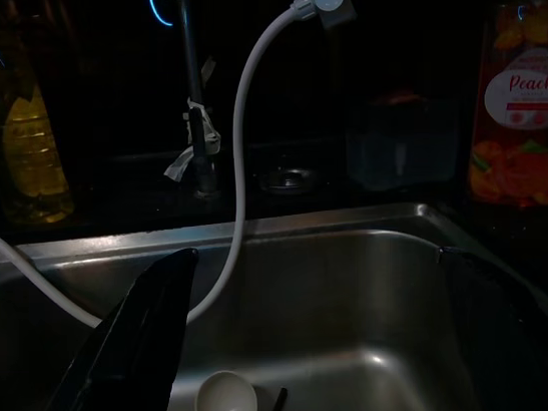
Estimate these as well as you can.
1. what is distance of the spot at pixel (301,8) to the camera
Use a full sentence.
The distance between the lens and the spot at pixel (301,8) is 13.3 inches.
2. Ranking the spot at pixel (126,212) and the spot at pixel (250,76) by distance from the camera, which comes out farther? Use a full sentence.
As for the spot at pixel (126,212) and the spot at pixel (250,76), the farther away is the spot at pixel (126,212).
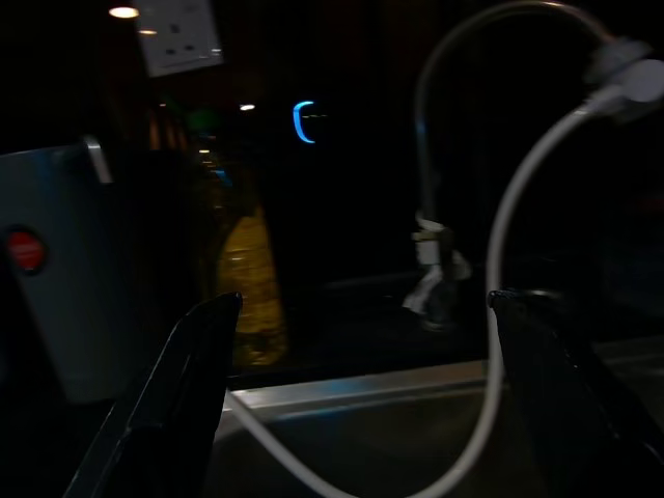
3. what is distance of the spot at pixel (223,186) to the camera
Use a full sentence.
The distance between the lens and the spot at pixel (223,186) is 15.6 inches.
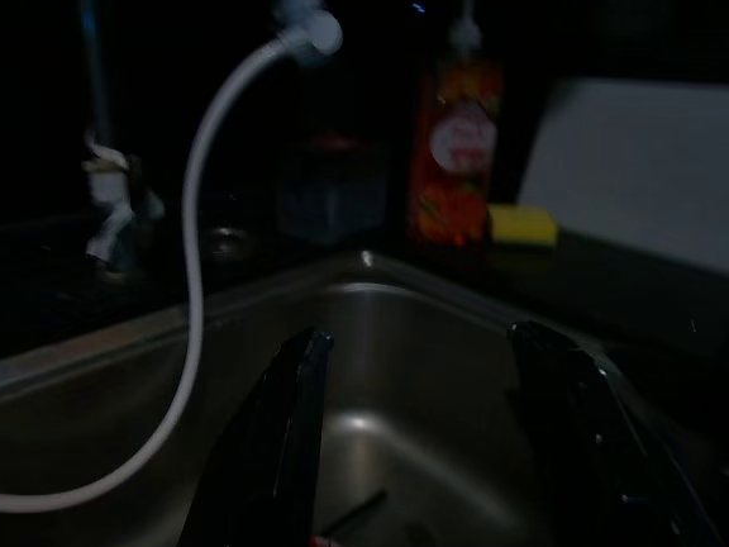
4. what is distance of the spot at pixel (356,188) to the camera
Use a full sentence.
The distance between the lens and the spot at pixel (356,188) is 22.6 inches.
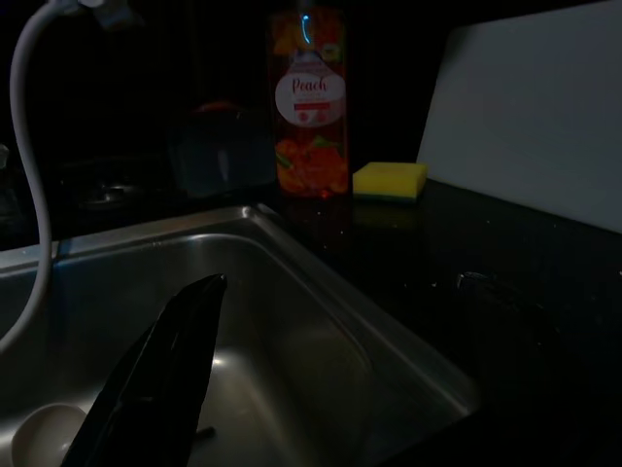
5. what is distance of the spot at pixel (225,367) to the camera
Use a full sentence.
The distance between the lens and the spot at pixel (225,367) is 19.4 inches.
